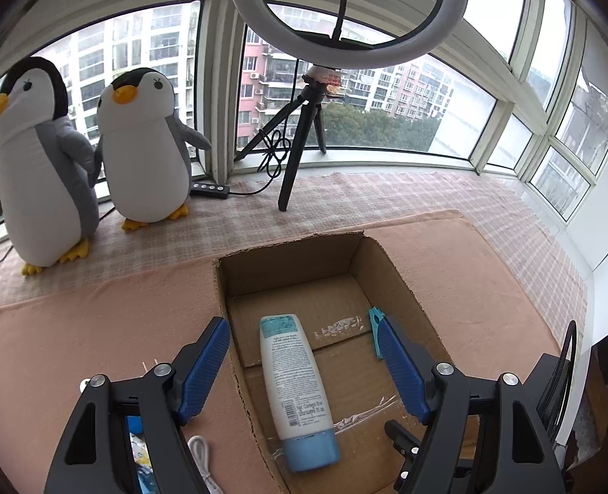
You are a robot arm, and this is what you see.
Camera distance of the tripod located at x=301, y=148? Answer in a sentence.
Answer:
The tripod located at x=301, y=148 is at a depth of 32 centimetres.
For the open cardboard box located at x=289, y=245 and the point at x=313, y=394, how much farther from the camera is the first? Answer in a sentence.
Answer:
Subtracting the depth of the point at x=313, y=394 from that of the open cardboard box located at x=289, y=245 gives 6 centimetres.
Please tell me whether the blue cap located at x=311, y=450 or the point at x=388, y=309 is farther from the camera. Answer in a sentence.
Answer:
Out of the blue cap located at x=311, y=450 and the point at x=388, y=309, the one further from the camera is the point at x=388, y=309.
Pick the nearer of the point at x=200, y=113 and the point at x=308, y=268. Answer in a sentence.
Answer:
Of the point at x=200, y=113 and the point at x=308, y=268, the one in front from the camera's view is the point at x=308, y=268.
